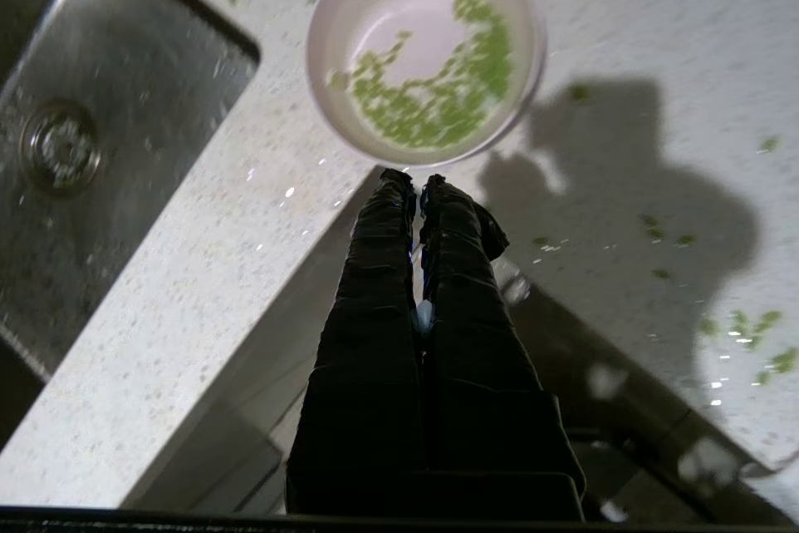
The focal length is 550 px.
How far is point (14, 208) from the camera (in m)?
0.650
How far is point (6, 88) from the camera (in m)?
0.632
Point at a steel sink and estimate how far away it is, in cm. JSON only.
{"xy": [33, 151], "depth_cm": 63.6}
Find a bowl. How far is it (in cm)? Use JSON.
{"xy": [424, 46], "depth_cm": 31.4}
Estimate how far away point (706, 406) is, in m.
0.290
